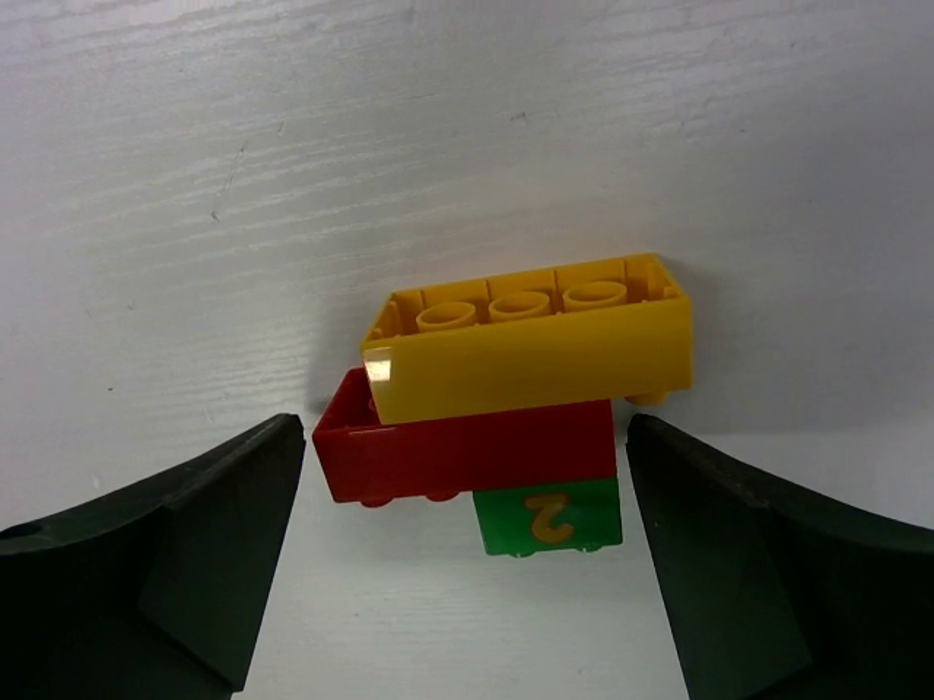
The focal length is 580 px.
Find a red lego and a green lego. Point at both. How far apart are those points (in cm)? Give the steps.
Red lego: pixel (374, 463), depth ≈ 12.4 cm
Green lego: pixel (527, 521), depth ≈ 12.7 cm
Offset in the image plane ≈ 3.6 cm
Depth offset = 12.7 − 12.4 = 0.3 cm
Total distance = √(offset in the image plane² + depth offset²) = √(3.6² + 0.3²) = 3.6 cm
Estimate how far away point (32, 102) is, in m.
0.127
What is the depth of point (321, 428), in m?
0.125
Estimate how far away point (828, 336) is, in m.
0.135
